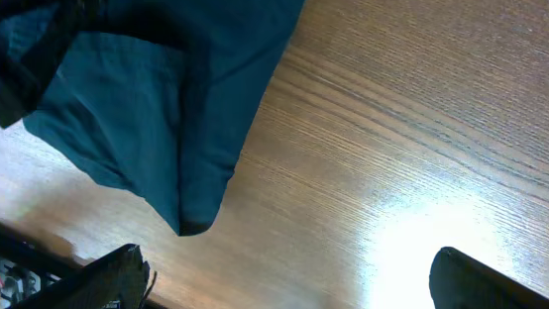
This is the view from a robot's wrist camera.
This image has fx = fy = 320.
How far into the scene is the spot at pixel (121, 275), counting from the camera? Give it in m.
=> ~0.085 metres
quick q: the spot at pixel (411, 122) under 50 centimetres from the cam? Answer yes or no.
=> yes
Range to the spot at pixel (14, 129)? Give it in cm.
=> ~36.0 centimetres
